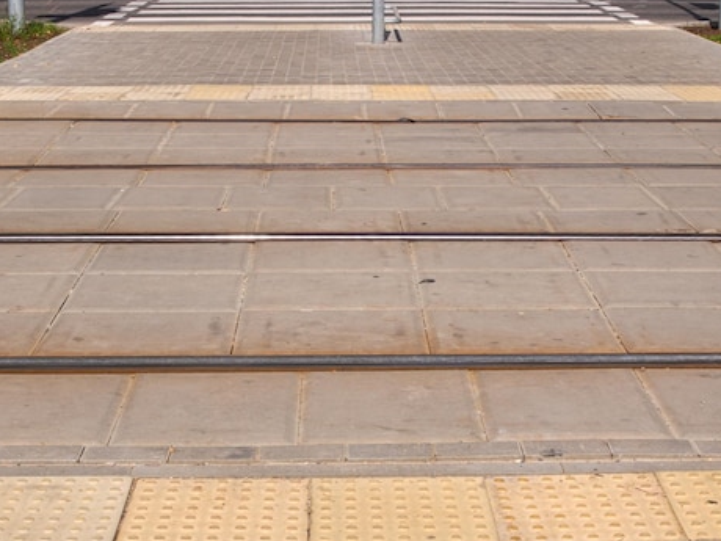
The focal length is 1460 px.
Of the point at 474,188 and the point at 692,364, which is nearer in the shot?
the point at 692,364

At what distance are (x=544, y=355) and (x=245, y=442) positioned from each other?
5.59ft

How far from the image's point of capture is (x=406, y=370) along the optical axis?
22.6ft

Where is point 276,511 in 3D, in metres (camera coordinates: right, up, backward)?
(-0.31, -0.89, -5.39)

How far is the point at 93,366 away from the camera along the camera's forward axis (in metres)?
6.89

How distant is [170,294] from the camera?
808cm

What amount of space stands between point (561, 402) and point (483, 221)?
3.28 meters

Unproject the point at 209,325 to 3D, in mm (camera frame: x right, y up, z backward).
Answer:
(-777, -282, -7536)

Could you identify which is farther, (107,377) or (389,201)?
(389,201)

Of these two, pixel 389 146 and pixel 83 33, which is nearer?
pixel 389 146

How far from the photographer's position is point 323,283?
27.1 ft

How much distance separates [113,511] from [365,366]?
184cm

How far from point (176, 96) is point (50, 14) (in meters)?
9.13

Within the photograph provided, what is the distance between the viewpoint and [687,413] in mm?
6334

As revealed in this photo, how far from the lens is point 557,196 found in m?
10.3

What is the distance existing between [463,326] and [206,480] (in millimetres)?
2195

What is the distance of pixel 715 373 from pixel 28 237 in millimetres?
4482

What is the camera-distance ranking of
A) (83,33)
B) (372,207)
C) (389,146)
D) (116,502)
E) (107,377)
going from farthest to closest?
(83,33) → (389,146) → (372,207) → (107,377) → (116,502)

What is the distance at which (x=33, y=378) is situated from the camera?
682 cm

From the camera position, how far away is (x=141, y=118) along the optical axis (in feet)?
43.5

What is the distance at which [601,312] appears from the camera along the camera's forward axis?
7724 mm

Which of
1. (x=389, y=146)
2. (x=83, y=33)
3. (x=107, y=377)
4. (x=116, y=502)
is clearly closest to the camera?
(x=116, y=502)

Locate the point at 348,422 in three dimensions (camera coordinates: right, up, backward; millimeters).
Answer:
(-50, -652, -6260)
